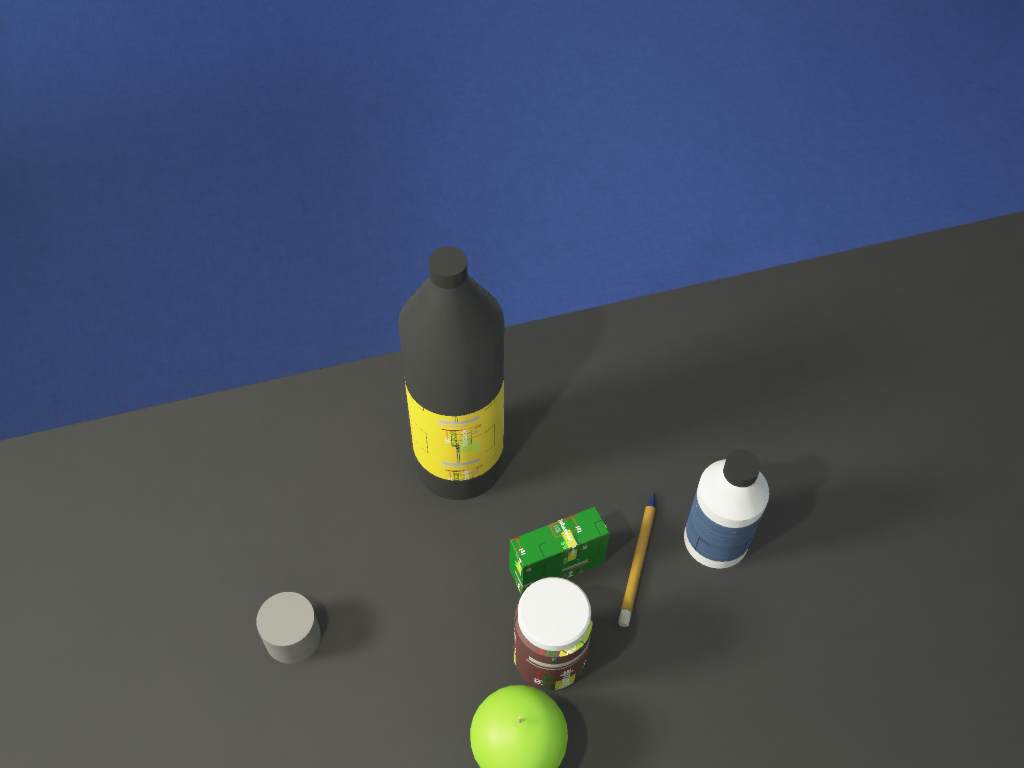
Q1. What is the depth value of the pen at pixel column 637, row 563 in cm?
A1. 106.7 cm

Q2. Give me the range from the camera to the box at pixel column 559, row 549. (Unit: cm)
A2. 101.3 cm

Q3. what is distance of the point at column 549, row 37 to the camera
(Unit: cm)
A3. 257.8 cm

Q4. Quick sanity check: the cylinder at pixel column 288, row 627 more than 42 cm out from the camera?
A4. Yep

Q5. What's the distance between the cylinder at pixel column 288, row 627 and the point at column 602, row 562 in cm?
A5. 29.5 cm

